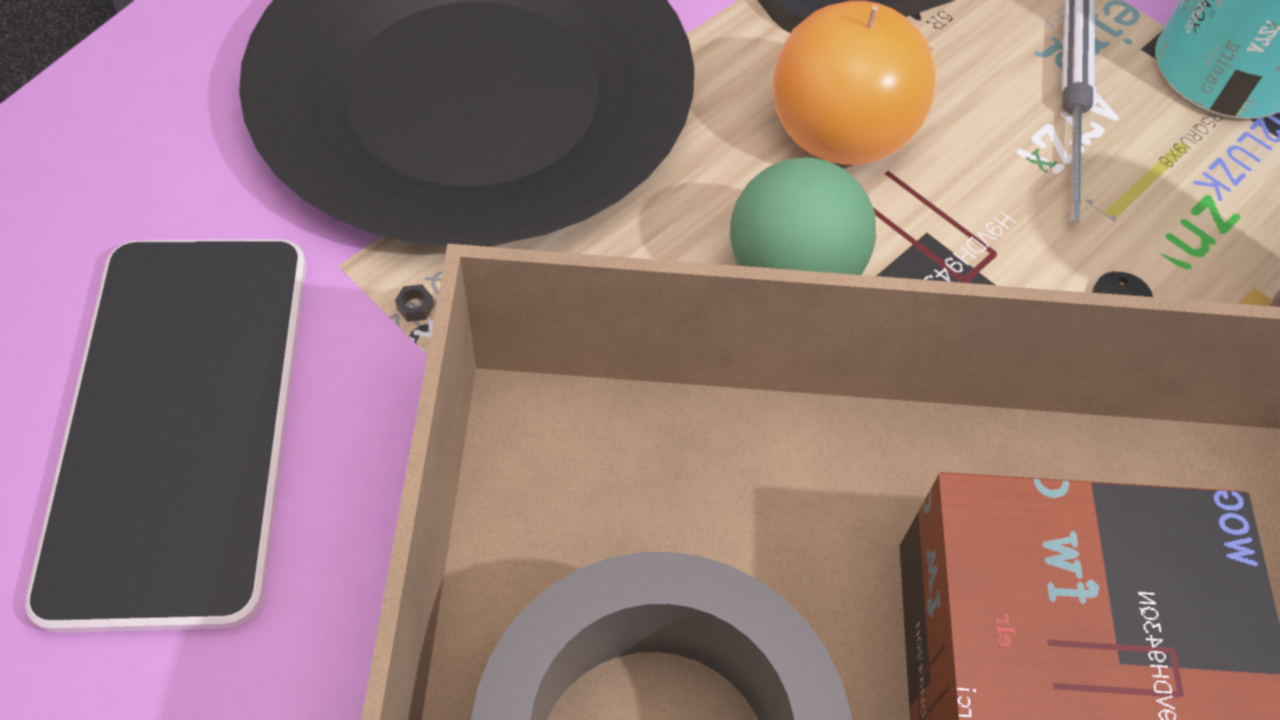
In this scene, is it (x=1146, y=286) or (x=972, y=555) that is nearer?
(x=972, y=555)

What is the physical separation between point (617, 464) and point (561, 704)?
89 mm

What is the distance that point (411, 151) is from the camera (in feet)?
1.634

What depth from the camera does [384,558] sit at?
40.7cm

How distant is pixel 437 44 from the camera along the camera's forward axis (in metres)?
0.532

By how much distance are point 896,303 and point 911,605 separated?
10.2 centimetres

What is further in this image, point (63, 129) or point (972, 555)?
point (63, 129)

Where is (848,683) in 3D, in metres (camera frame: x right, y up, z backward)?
(0.070, -0.108, -0.389)

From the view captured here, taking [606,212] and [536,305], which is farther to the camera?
[606,212]

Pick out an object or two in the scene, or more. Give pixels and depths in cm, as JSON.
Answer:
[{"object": "nut", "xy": [414, 294], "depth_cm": 46.1}, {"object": "phone", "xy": [173, 441], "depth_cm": 41.8}]

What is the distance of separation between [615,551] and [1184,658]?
0.182 meters

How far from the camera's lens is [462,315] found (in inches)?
15.71

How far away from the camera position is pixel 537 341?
426 mm

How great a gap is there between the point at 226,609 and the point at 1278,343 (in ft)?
1.204

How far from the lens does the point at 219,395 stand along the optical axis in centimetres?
42.8

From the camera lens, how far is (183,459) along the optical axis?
41.4 centimetres

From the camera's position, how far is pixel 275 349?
1.443 feet

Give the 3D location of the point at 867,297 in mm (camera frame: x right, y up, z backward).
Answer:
(76, 21, -390)
